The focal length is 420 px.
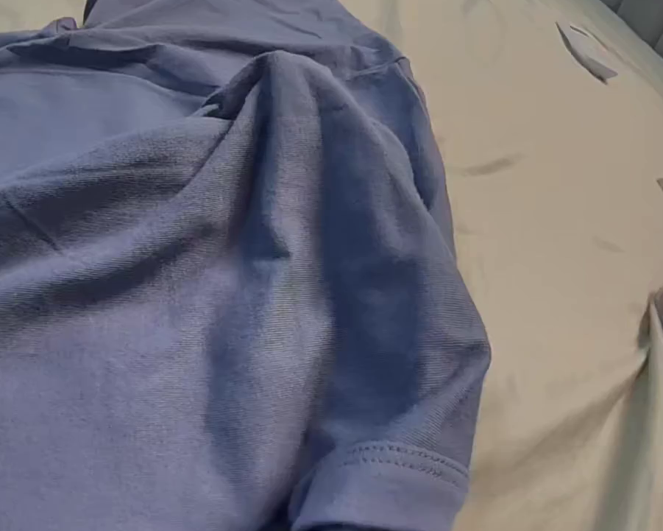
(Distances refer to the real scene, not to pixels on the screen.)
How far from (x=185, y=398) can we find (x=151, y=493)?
0.097 ft

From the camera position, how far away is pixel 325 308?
13.4 cm

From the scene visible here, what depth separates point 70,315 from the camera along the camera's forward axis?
0.118m

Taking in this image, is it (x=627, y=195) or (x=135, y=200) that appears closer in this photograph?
(x=135, y=200)

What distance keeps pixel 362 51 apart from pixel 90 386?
22.8 centimetres

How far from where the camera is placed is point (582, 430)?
137 millimetres

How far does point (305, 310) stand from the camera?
0.131 meters

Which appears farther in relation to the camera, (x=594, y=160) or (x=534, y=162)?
(x=594, y=160)

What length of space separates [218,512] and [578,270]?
7.45 inches

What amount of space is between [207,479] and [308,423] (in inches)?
1.33

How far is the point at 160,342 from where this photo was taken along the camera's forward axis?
0.121 metres

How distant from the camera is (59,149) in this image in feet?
0.512

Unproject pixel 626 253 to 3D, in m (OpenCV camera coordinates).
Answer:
(0.169, -0.015, 0.204)

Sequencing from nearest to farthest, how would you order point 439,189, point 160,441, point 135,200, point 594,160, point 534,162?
point 160,441
point 135,200
point 439,189
point 534,162
point 594,160

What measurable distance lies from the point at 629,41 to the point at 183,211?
2.486 ft

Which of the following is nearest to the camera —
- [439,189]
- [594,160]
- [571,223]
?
[439,189]

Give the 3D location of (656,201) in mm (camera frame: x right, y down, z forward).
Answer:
(237, -60, 249)

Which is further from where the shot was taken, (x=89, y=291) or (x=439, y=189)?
(x=439, y=189)

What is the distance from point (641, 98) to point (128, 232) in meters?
0.509

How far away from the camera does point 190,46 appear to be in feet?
0.678

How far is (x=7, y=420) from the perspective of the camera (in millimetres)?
95

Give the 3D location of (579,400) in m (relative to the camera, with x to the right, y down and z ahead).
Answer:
(0.101, 0.050, 0.144)

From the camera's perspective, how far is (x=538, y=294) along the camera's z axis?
0.170 meters
